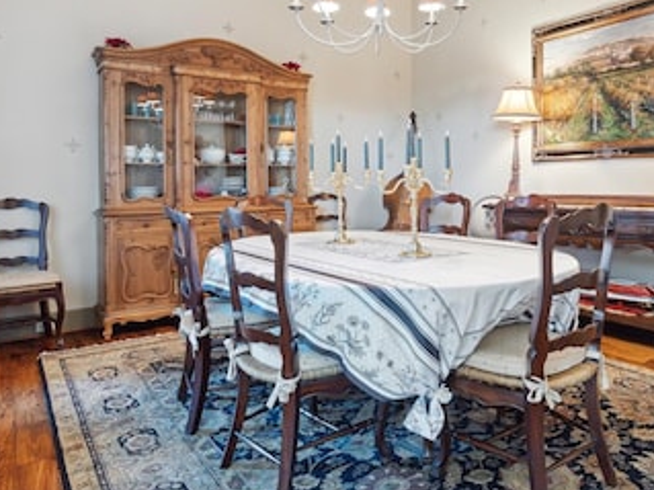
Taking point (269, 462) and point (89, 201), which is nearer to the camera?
point (269, 462)

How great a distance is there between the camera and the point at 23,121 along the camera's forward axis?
3.76m

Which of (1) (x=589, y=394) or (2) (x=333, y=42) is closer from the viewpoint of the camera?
(1) (x=589, y=394)

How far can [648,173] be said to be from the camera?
3.22 m

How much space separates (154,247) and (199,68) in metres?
1.23

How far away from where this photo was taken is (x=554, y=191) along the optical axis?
3.85 meters

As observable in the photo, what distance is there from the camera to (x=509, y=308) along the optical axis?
1631 millimetres

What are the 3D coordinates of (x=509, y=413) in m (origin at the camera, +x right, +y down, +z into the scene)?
(0.77, 0.68, 2.30)

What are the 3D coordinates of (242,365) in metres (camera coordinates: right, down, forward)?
(-0.26, 0.38, 1.93)

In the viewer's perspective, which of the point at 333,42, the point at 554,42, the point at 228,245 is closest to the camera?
the point at 228,245

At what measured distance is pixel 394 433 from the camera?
7.29ft

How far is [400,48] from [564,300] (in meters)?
3.83

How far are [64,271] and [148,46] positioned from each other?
5.38ft

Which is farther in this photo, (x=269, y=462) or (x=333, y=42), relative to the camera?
(x=333, y=42)

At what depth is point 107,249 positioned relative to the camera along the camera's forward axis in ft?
12.1

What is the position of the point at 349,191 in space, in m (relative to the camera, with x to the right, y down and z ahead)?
(0.23, -0.50, 5.00)

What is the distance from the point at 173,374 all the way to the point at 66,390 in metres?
0.46

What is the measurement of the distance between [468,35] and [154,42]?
250 centimetres

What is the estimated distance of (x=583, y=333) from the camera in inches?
65.2

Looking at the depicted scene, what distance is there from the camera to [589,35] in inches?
137

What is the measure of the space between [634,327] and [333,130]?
286cm

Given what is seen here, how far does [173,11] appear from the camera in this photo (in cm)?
410

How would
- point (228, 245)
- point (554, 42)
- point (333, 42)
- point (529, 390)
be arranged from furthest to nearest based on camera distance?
1. point (333, 42)
2. point (554, 42)
3. point (228, 245)
4. point (529, 390)
